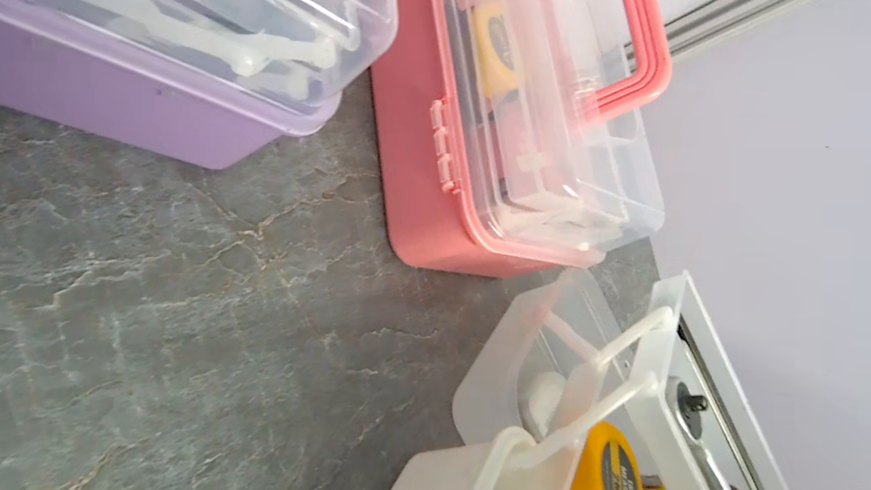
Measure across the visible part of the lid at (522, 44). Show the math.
Actual span ~ 13.3 cm
Edges: (444, 59), (660, 20)
Apparent span = sqrt((660 - 444)**2 + (59 - 20)**2) = 219 px
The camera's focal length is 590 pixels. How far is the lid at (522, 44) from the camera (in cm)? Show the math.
Distance from the camera = focal length * actual span / apparent span = 590 * 13.3 / 219 = 35.8 cm
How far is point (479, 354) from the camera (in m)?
0.41
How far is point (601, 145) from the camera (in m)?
0.35
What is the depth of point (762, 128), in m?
0.70
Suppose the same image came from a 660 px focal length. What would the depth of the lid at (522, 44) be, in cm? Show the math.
Distance from the camera = focal length * actual span / apparent span = 660 * 13.3 / 219 = 40.1 cm
